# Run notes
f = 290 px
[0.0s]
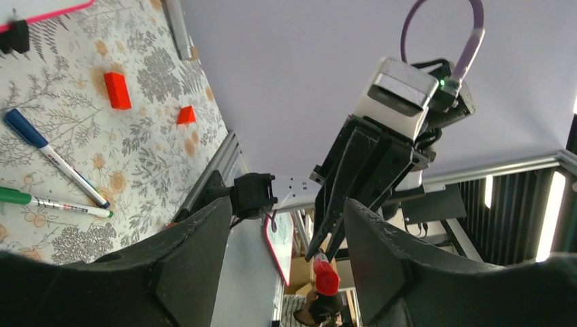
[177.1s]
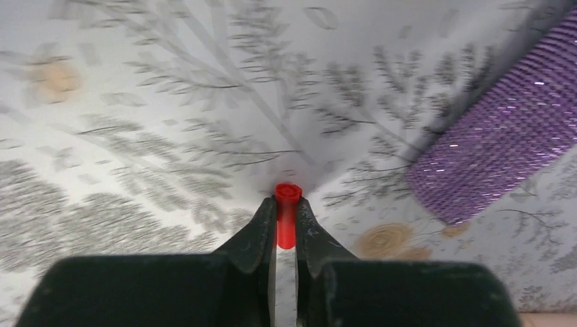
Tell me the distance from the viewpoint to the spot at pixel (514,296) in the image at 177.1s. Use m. 0.313 metres, roughly.
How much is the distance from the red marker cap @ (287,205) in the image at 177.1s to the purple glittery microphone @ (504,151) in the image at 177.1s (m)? I get 0.091 metres.
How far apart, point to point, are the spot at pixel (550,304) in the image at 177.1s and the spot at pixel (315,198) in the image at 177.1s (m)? Around 0.387 metres.
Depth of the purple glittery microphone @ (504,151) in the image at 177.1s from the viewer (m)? It's 0.117 metres away.
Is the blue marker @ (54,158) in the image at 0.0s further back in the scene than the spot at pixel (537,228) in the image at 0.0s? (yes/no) No.
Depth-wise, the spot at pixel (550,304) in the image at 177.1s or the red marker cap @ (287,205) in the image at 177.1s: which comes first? The red marker cap @ (287,205) in the image at 177.1s, by the look of it.
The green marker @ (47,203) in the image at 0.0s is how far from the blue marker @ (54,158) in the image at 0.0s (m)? The distance is about 0.050 metres.
